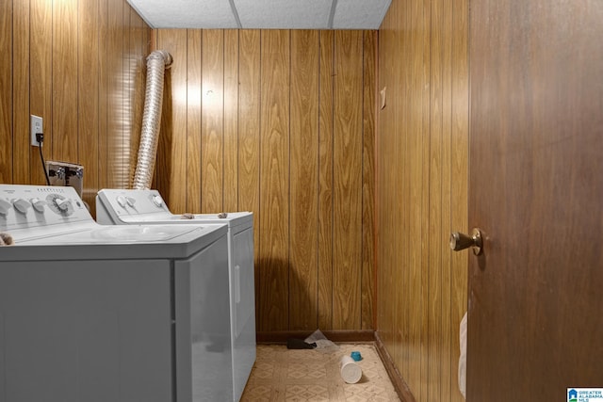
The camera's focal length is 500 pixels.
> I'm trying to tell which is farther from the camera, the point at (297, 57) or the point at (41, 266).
point at (297, 57)
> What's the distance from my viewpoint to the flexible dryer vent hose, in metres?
3.28
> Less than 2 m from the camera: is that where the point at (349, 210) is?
No
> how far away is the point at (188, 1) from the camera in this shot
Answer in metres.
3.14
